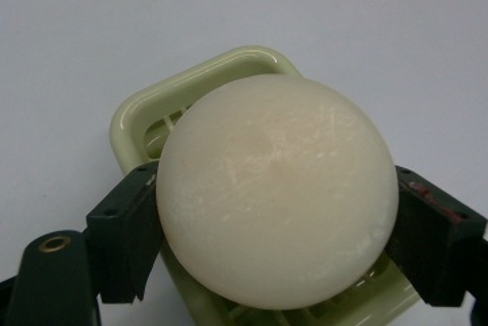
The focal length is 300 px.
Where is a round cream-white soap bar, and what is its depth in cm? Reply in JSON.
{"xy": [277, 185], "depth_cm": 7.0}
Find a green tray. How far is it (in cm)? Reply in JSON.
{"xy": [374, 300], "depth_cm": 9.4}
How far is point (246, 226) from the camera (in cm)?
6.8
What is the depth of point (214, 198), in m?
0.071
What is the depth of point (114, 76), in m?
0.165
